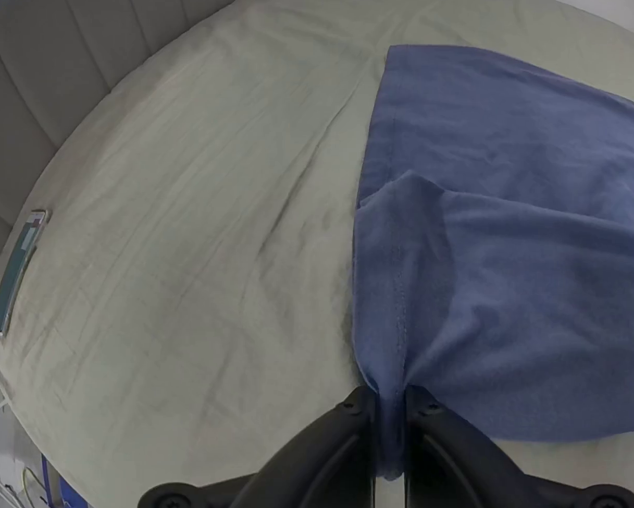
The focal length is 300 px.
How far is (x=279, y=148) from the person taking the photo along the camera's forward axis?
0.223 m

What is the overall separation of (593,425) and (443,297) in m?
0.108

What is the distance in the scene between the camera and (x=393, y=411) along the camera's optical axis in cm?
8.9

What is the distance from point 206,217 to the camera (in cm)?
20.5

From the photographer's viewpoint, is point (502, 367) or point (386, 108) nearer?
point (502, 367)

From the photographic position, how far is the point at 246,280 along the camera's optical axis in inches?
6.78

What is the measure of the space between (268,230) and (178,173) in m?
0.121

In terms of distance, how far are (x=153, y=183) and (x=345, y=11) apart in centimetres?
41.4

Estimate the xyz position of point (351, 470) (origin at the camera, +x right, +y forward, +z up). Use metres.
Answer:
(0.006, 0.067, -0.059)

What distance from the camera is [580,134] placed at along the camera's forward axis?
17.2cm

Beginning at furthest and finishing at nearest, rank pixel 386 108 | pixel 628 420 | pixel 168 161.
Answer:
pixel 168 161 → pixel 386 108 → pixel 628 420

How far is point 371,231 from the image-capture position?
150 millimetres

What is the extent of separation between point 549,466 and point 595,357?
6.2cm

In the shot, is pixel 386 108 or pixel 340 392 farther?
pixel 386 108

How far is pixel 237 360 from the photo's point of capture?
0.150 meters

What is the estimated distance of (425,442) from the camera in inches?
2.57

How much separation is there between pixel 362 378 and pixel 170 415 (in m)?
0.113

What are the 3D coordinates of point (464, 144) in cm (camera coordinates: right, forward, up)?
(10.4, 18.6, 8.2)

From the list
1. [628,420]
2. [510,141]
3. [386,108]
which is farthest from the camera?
[386,108]

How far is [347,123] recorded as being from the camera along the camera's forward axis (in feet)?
0.731

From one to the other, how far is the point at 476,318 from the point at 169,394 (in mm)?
172

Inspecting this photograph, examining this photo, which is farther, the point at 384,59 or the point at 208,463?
the point at 384,59

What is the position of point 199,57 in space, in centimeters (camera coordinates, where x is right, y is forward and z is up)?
(-21.0, 39.9, 31.2)
